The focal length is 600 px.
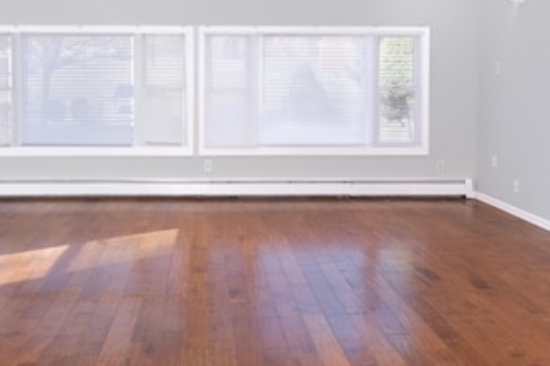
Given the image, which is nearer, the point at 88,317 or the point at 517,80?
the point at 88,317

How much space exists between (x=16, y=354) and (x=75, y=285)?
94 cm

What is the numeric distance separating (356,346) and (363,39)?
175 inches

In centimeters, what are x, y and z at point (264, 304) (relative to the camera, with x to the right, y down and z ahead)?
(-6, 67, 343)

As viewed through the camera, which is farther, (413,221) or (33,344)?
(413,221)

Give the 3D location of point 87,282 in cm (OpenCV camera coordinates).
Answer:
(-117, 61, 373)

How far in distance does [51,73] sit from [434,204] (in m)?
4.35

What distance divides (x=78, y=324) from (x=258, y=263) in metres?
1.43

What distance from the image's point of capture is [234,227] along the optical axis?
521 centimetres

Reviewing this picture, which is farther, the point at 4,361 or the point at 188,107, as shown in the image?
the point at 188,107

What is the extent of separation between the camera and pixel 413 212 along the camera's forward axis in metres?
5.96

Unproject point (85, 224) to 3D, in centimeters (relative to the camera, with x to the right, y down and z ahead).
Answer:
(-167, 36, 520)

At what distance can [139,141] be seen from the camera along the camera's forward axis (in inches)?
256

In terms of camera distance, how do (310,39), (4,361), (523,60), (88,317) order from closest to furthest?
(4,361), (88,317), (523,60), (310,39)

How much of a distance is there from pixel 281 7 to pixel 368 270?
334 centimetres

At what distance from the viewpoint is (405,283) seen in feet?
12.6

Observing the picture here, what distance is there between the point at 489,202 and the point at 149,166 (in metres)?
3.58

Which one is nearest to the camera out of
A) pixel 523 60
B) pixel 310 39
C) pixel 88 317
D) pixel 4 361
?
pixel 4 361

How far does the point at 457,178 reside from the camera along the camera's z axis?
21.9 ft

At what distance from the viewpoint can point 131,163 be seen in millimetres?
6372

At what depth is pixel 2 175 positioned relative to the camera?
6.23 meters

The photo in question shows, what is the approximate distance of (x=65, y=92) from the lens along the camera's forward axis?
6.40 m

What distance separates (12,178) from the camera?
20.5 feet
